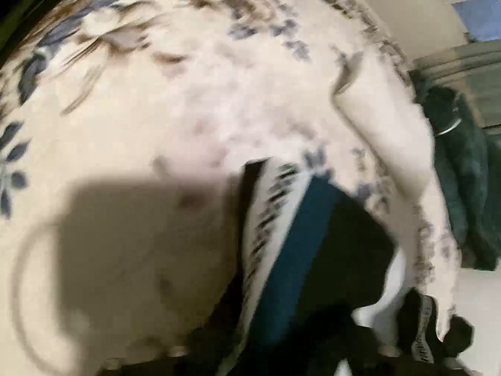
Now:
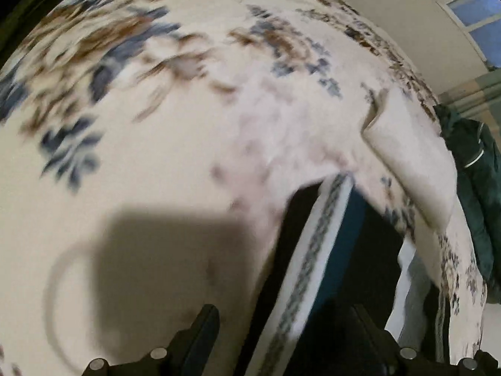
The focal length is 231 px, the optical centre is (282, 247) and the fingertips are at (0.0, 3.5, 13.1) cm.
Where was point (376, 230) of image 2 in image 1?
[346, 217]
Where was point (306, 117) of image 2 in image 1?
[268, 84]
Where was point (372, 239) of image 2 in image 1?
[342, 228]
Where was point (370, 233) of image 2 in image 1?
[339, 221]
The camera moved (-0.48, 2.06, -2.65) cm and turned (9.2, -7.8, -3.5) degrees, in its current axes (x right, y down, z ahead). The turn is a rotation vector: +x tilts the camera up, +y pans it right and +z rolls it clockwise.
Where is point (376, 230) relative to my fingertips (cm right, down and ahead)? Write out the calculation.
In image 1: (346, 217)
Lens distortion: small
Corrected for the turn = (346, 217) rotated by (-9.2, 7.8, 3.5) degrees = (382, 259)
Shift in y = 259 − 230 = 29 px
Pixels from centre = 259 − 247 = 12 px
Depth = (focal length × move down − pixels from centre × move ahead) / shift = (231 × 2.06 − 12 × (-2.65)) / 29 = (475.86 − (-31.8)) / 29 = 507.66 / 29 = 17.5 cm
Right of the camera ≈ 7.6 cm
Down from the camera ≈ -1.4 cm
From the fingertips = (right, down, depth) − fingertips = (7.6, -1.4, 17.5) − (0.0, 3.5, 13.1) = (7.6, -4.9, 4.4) cm
Would closing now pinch that exact spot? no
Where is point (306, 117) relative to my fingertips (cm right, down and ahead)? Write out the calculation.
In image 1: (268, 84)
Lens distortion: too large to triangulate
Depth by eye ≈ 22.4 cm
Right of the camera ≈ 2.6 cm
Down from the camera ≈ -14.3 cm
From the fingertips = (right, down, depth) − fingertips = (2.6, -14.3, 22.4) − (0.0, 3.5, 13.1) = (2.6, -17.8, 9.3) cm
Would closing now pinch that exact spot? no
